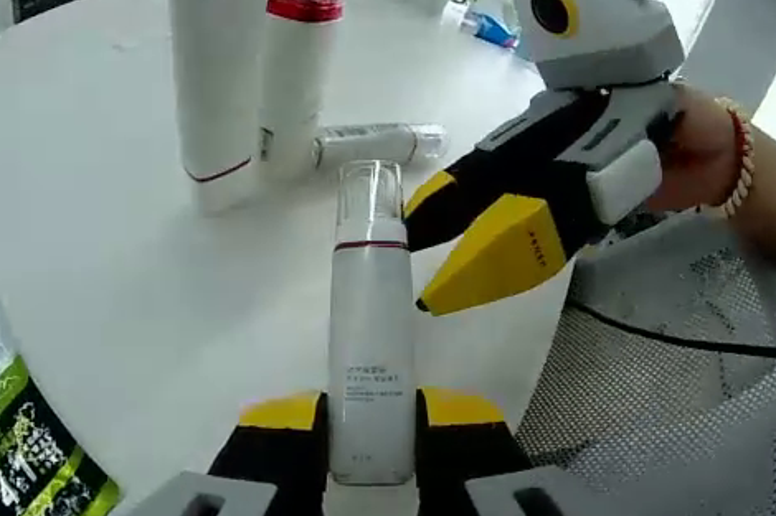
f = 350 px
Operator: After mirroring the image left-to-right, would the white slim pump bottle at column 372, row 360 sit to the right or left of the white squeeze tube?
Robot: left
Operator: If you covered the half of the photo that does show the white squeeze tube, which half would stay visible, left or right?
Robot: right
